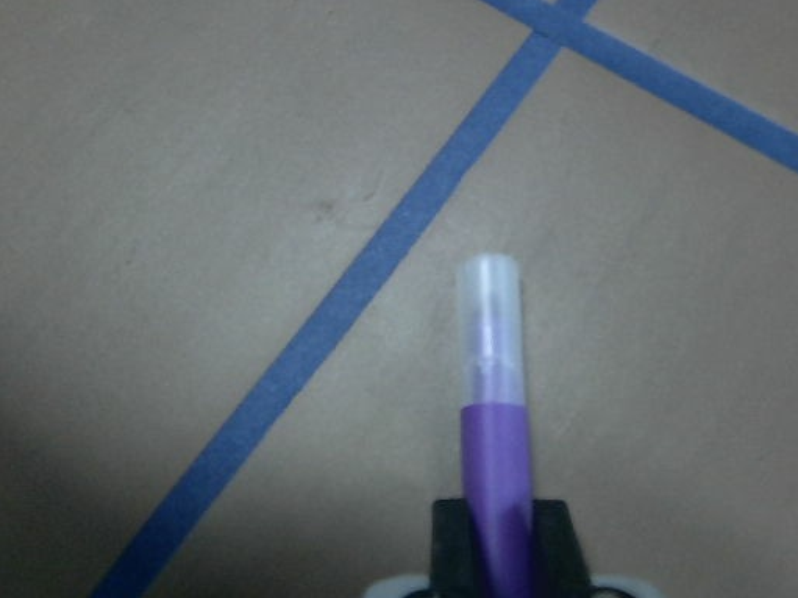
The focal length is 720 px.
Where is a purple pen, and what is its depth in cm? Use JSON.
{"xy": [495, 417], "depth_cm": 15.5}
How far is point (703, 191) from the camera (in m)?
0.186
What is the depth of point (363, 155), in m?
0.196
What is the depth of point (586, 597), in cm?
11.5
